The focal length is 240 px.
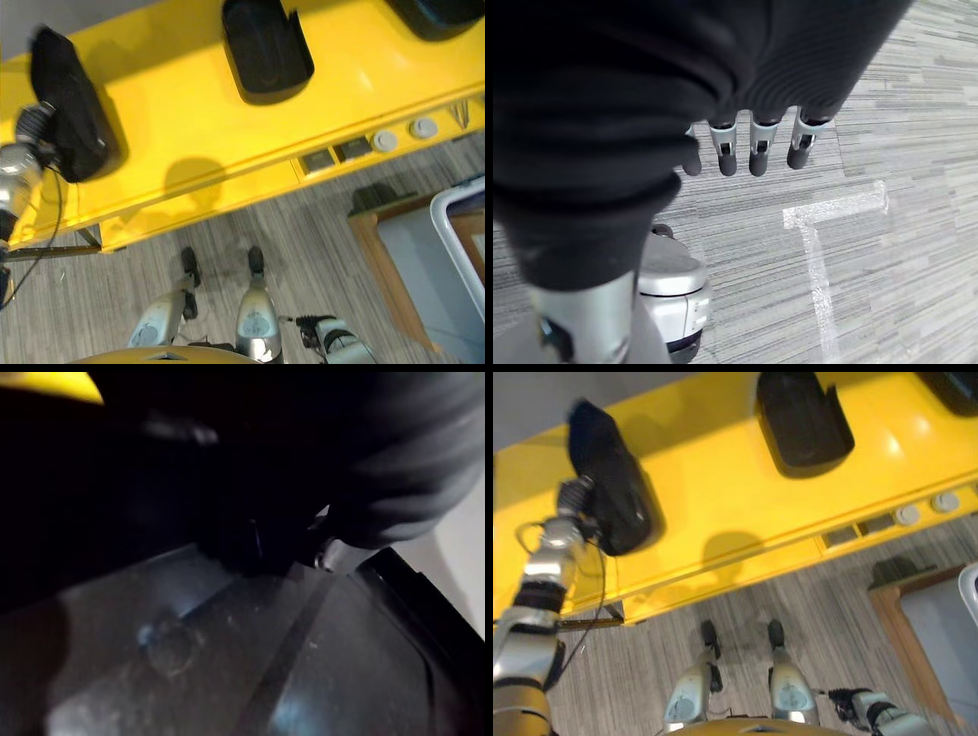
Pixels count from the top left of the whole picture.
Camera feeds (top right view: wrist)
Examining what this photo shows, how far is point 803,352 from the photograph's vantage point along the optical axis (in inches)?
23.08

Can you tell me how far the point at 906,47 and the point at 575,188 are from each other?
114.2 cm

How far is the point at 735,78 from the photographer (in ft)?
0.225

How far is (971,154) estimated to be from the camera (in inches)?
34.73

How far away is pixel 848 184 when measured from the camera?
0.688 m

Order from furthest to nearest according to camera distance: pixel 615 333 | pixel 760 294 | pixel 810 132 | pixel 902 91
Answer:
1. pixel 902 91
2. pixel 760 294
3. pixel 810 132
4. pixel 615 333

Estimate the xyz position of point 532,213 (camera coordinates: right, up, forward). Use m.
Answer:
(-0.051, -0.005, 0.063)

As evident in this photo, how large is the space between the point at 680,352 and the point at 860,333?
23.51 inches

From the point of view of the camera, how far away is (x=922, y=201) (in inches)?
30.50

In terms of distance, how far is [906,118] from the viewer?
2.597ft

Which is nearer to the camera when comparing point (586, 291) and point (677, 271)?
point (586, 291)

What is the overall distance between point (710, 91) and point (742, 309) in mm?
569

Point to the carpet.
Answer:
(819, 227)

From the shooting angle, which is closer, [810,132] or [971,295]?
[810,132]

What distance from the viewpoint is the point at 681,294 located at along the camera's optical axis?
267 millimetres

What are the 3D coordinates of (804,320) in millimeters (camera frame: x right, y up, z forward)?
(200, -315, 597)

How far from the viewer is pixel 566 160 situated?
0.179ft

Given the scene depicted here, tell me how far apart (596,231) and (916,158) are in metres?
0.987
